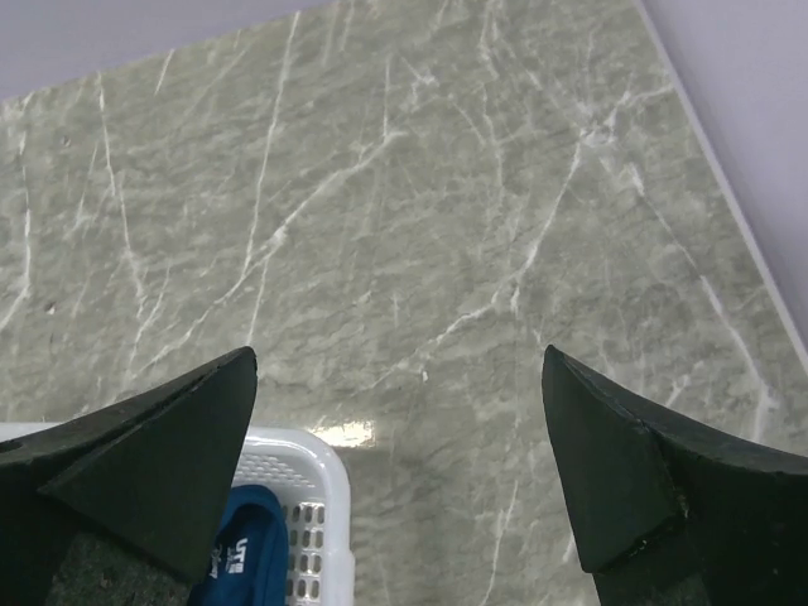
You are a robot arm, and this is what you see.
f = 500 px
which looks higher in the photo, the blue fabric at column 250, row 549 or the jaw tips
the jaw tips
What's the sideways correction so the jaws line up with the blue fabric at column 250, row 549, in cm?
11.0 left
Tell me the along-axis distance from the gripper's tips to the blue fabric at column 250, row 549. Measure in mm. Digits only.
5
